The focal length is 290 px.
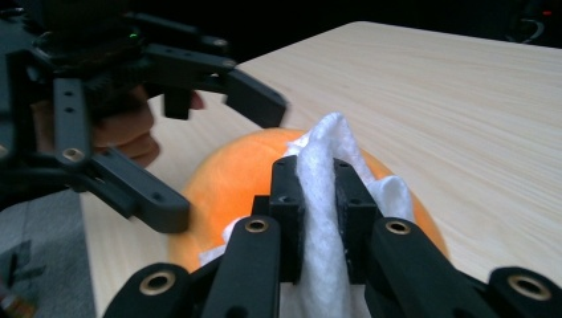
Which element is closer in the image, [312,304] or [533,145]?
[312,304]

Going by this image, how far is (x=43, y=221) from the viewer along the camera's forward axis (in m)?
1.305

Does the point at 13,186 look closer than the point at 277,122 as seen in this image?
Yes

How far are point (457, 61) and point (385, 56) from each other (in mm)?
104

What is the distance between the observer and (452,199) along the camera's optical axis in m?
0.221

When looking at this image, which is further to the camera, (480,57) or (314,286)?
(480,57)

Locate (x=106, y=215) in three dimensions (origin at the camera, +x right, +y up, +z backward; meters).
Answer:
(-0.162, -0.052, -0.268)

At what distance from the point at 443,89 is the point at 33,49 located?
0.387m

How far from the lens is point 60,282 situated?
3.411 feet

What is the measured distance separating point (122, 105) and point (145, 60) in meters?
0.030

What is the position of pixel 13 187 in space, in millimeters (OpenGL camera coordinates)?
(-98, -10, -105)

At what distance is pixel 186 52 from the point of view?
0.169 metres

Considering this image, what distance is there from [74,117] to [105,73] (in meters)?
0.036

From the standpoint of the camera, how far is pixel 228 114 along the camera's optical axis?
387mm

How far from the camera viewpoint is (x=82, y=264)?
1.089m

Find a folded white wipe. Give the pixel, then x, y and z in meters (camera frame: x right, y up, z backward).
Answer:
(325,172), at (0.014, -0.004, -0.091)

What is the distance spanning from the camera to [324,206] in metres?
0.084

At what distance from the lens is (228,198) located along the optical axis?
0.408 ft
